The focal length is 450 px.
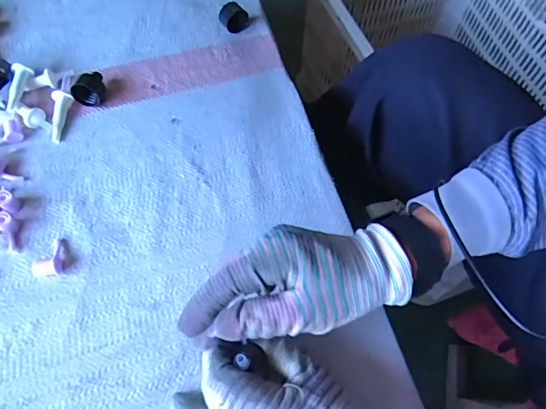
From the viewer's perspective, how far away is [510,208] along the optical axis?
322 millimetres

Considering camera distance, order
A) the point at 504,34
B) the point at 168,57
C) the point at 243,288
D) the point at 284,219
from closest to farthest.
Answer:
the point at 243,288, the point at 284,219, the point at 168,57, the point at 504,34

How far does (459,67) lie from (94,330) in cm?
42.6

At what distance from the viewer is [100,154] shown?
0.476 meters

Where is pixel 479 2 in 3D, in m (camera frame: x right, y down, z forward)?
(0.469, -0.457, 1.018)

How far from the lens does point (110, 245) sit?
42.9 centimetres

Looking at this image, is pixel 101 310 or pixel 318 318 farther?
pixel 101 310

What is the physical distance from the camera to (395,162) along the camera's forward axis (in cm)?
49.9

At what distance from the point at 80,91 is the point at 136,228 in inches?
6.75

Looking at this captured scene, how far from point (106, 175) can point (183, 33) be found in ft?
0.699

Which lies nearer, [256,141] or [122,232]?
[122,232]

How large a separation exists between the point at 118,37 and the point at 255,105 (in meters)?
0.197

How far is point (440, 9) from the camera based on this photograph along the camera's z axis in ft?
3.521

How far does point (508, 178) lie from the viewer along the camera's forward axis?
321 millimetres

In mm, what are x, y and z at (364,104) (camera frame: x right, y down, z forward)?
(100, -109, 491)

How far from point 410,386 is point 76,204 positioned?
0.350m

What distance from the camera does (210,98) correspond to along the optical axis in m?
0.514

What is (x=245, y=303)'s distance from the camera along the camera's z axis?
296mm

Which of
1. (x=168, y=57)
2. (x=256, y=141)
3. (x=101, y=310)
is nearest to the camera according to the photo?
(x=101, y=310)

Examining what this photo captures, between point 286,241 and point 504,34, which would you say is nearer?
point 286,241

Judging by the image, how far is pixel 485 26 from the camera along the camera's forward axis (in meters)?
1.021

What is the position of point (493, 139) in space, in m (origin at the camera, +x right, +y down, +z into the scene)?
(0.223, -0.066, 0.457)
